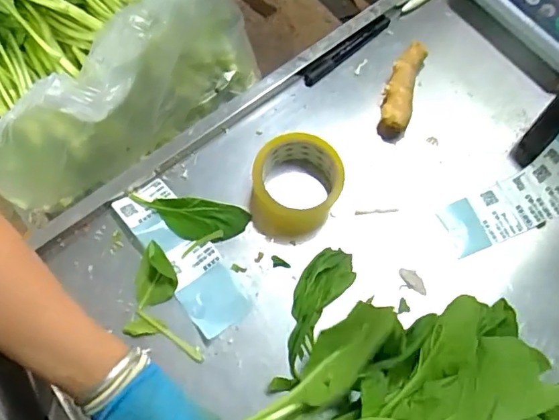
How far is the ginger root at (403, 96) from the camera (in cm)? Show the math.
Opposite edges: (414, 41), (387, 141)
True size ~ 12.4 cm
Size in the image = sqrt((414 - 387)**2 + (141 - 41)**2) = 104 px
Focal length ~ 530 px
Depth = focal length * true size / size in the image = 530 * 12.4 / 104 = 63.2 cm
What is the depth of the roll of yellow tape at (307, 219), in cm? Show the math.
Opposite edges: (296, 132), (296, 241)
True size ~ 11.5 cm
Size in the image = 241 - 132 = 109 px
Depth = focal length * true size / size in the image = 530 * 11.5 / 109 = 55.9 cm
